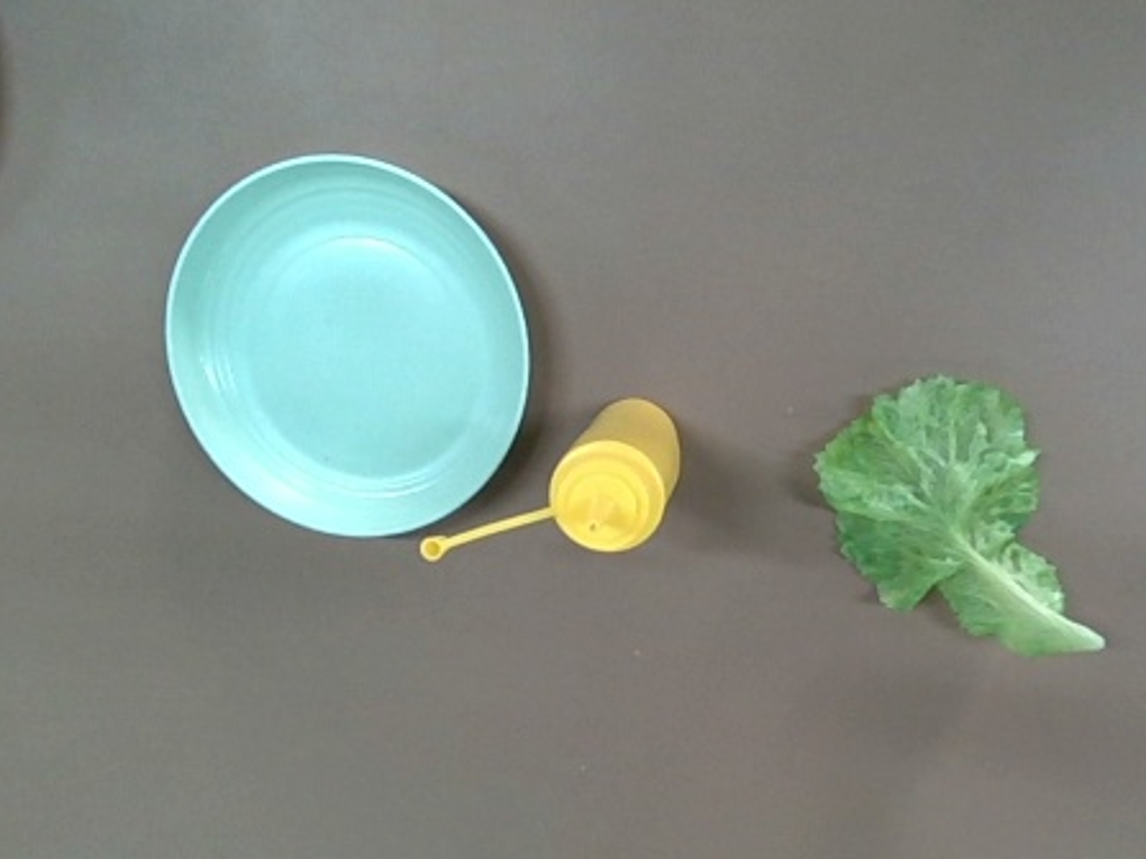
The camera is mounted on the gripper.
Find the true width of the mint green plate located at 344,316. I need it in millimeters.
It measures about 196 mm.

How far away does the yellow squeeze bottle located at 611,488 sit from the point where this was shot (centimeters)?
Maybe 40.1 cm.

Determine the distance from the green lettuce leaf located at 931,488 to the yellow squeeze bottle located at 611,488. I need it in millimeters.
About 198 mm.

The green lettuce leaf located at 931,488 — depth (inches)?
That's 20.4 in.

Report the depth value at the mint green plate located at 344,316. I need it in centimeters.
53.6 cm, roughly.

